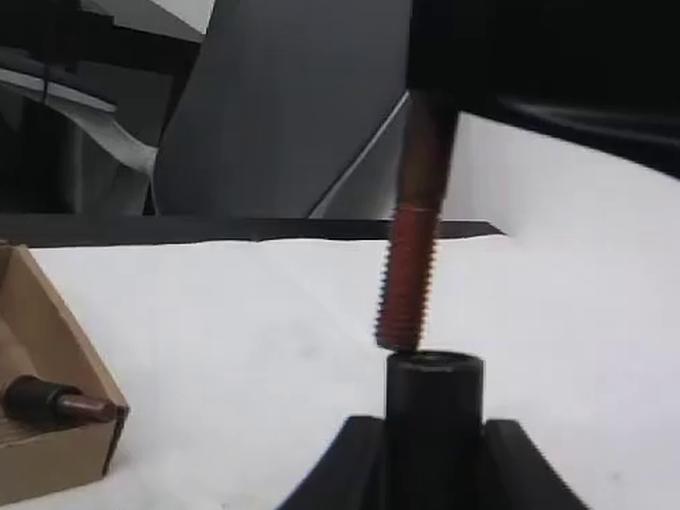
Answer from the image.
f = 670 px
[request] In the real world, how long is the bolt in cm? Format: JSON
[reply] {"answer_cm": 4.2}
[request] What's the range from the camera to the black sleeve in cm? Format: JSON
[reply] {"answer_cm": 10.7}
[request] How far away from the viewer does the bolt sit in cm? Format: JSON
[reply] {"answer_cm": 11.6}
